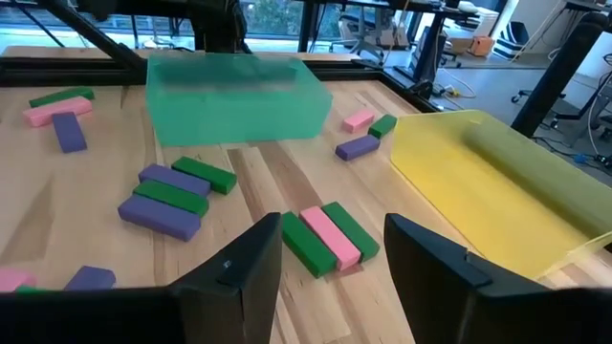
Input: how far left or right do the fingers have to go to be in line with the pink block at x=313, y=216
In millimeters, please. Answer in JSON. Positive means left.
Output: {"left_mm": 9}
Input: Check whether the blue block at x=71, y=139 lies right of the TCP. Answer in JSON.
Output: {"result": false}
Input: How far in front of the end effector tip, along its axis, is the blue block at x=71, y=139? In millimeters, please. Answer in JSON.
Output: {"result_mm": 269}
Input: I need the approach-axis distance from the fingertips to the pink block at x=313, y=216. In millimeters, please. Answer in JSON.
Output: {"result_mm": 199}
